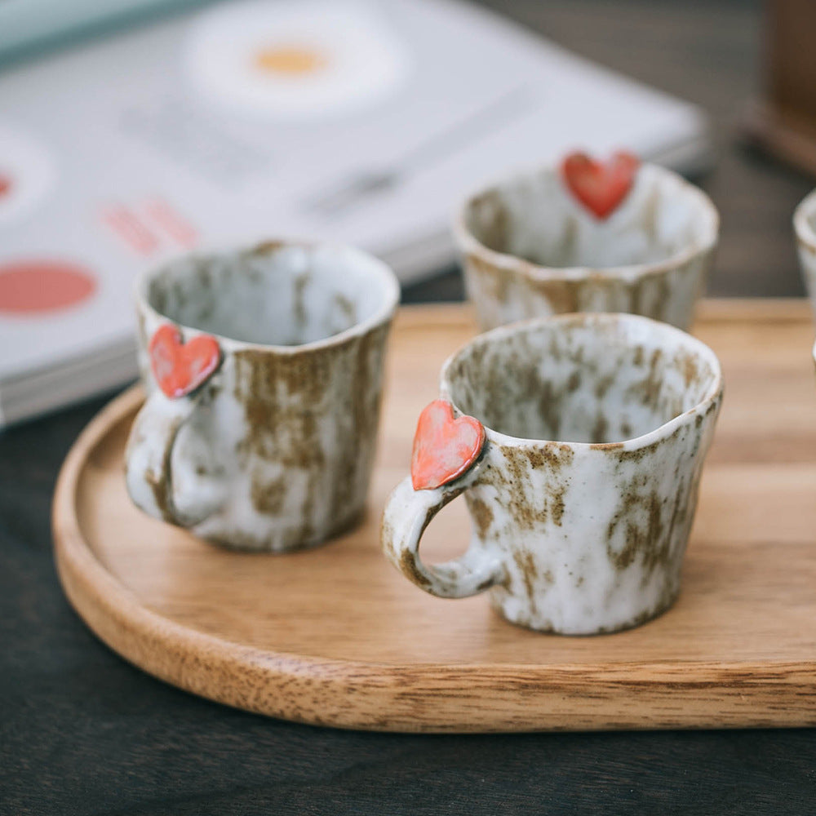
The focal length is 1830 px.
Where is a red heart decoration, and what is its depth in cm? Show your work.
Position in the image: (444, 445)
Opposite edges: (421, 490), (460, 416)
Apparent span = √((460 - 421)² + (490 - 416)²) = 84 px
Physical span ≈ 2.2 cm
Depth = focal length × physical span / apparent span = 1830 × 2.2 / 84 = 47.9 cm
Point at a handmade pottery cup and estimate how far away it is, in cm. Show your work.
Position in the image: (565, 468)
Opposite edges: (462, 596), (675, 329)
Apparent span = √((675 - 462)² + (596 - 329)²) = 342 px
Physical span ≈ 9.3 cm
Depth = focal length × physical span / apparent span = 1830 × 9.3 / 342 = 49.8 cm
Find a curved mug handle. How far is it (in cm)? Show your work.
Position in the image: (159, 463)
Opposite edges: (151, 395), (177, 525)
Apparent span = √((177 - 151)² + (525 - 395)²) = 133 px
Physical span ≈ 3.8 cm
Depth = focal length × physical span / apparent span = 1830 × 3.8 / 133 = 52.3 cm
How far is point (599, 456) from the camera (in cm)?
47.1
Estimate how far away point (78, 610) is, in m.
0.546
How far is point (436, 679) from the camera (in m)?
0.487
